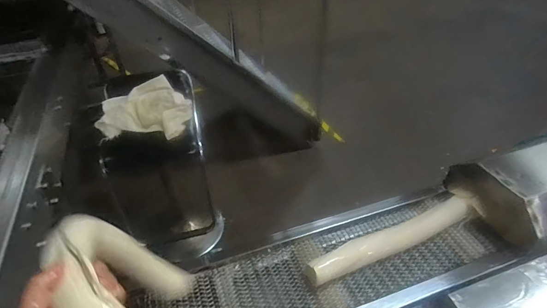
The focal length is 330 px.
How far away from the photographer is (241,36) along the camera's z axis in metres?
2.42

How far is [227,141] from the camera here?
1.84 meters

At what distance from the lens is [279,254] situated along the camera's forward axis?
636 millimetres

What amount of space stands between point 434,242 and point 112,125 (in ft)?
3.51

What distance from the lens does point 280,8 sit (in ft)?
7.10

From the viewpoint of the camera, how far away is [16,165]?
741 millimetres

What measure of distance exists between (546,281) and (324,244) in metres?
0.38

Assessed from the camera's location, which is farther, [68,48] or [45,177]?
[68,48]

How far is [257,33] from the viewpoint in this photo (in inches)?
92.61

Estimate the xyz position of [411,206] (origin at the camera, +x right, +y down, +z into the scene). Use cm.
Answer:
(30.2, 11.6, 71.6)

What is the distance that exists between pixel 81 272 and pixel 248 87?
1.43 meters

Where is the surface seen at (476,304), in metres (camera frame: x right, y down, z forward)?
(0.328, 0.242, 0.528)

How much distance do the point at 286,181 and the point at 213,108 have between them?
1.891ft

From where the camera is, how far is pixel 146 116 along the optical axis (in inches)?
46.32

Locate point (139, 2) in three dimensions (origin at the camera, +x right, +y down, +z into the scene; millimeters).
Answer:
(-520, -586, 1265)

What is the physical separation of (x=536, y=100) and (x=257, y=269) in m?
0.89

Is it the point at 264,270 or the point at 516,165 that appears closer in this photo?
the point at 264,270

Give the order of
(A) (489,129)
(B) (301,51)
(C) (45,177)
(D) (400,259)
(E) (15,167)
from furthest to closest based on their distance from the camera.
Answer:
(B) (301,51) → (A) (489,129) → (C) (45,177) → (E) (15,167) → (D) (400,259)

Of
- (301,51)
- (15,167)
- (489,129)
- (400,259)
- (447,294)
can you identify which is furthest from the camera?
(301,51)

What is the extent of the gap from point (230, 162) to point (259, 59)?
964 mm

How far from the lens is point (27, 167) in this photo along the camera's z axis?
0.76m

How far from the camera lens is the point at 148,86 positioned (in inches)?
50.29

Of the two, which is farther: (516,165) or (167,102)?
(167,102)
